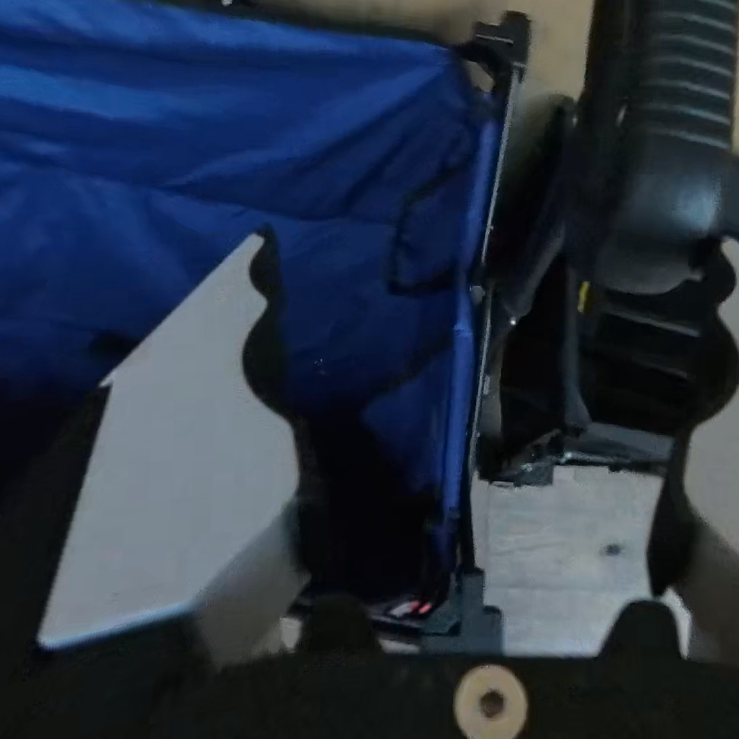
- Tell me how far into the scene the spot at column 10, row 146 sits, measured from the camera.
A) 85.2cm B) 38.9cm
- A
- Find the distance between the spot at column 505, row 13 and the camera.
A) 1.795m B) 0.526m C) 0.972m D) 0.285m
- B
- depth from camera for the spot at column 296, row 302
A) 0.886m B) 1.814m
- A
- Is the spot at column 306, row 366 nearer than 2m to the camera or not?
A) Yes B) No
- A
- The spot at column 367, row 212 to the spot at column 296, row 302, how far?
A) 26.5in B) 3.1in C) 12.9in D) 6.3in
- D
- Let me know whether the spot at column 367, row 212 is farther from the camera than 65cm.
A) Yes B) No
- A
